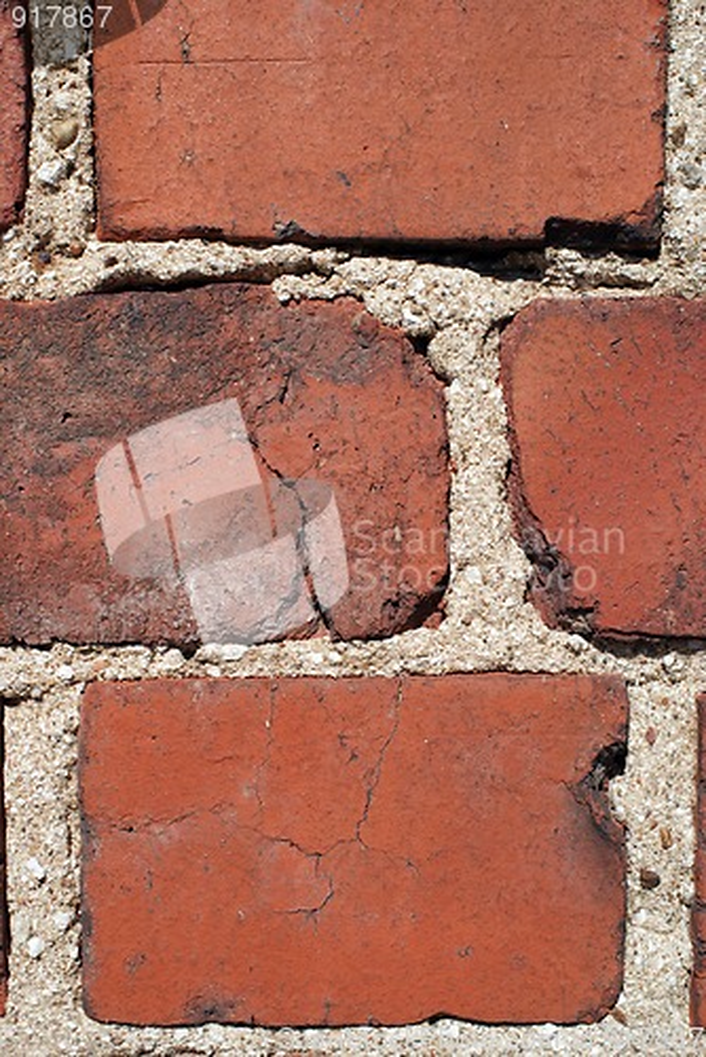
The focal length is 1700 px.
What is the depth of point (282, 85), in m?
0.325
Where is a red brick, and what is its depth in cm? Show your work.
Location: (351, 848)
Edge pixels: (85, 852), (622, 844)
Size in the image = sqrt((622 - 85)^2 + (852 - 844)^2) = 537 px
Real size: about 10.5 cm
Distance from the camera = focal length * real size / size in the image = 1700 * 10.5 / 537 = 33.2 cm
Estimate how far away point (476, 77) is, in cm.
32.5
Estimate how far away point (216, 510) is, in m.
0.329
